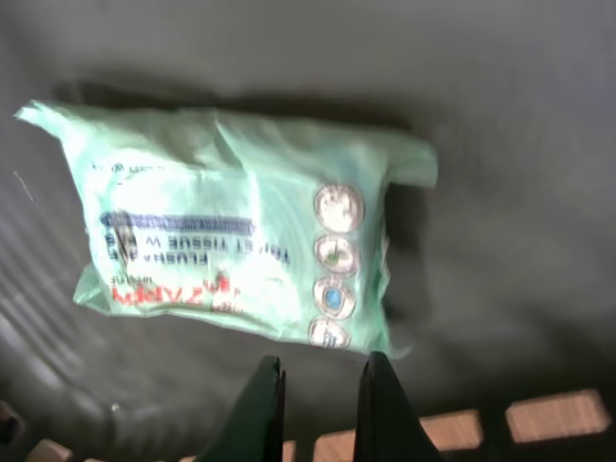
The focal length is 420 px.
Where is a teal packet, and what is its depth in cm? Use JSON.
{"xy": [234, 198], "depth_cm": 12.1}
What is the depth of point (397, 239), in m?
0.141
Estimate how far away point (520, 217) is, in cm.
12.9
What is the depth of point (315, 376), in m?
0.177
